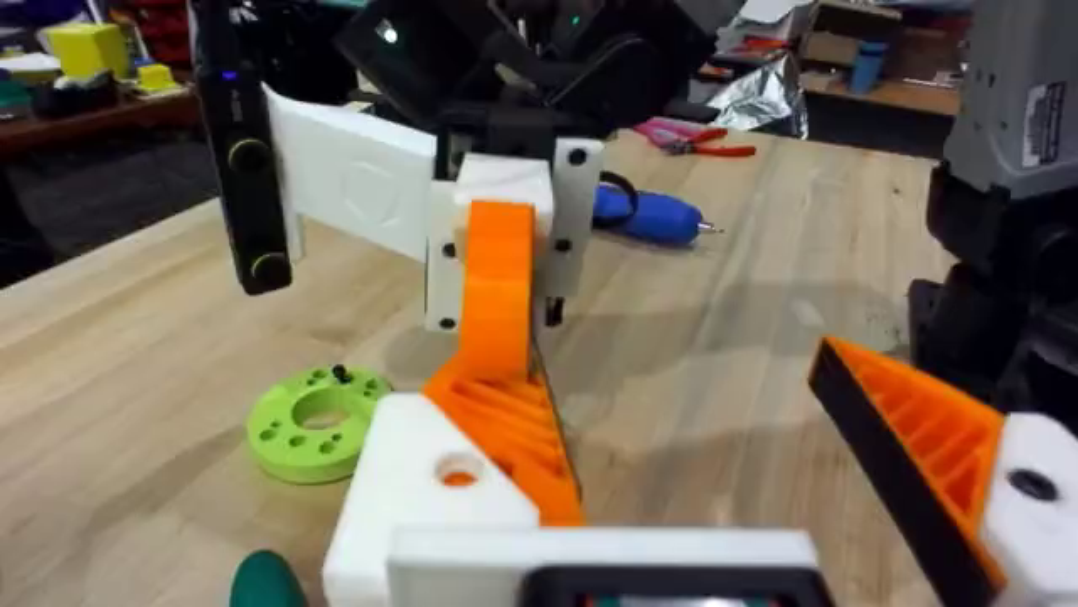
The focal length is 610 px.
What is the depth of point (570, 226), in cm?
25.1
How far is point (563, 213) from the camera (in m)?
0.248
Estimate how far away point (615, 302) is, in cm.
52.1
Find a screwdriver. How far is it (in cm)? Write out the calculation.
Pixel: (667, 225)
Edges: (649, 241), (659, 195)
Span in the image = sqrt((659 - 649)^2 + (241 - 195)^2) = 47 px
Actual span ≈ 4.5 cm
Distance from the camera = focal length * actual span / span in the image = 610 * 4.5 / 47 = 58.4 cm
